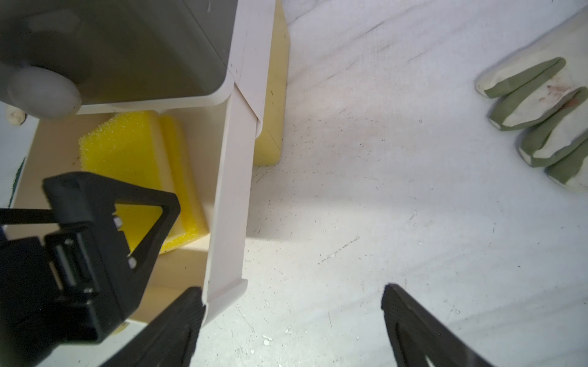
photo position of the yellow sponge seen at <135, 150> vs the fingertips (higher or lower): higher
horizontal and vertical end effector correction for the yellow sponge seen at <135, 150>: left 13.1 cm; up 3.0 cm
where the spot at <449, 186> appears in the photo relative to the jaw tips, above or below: above
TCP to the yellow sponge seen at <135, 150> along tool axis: 10.1 cm
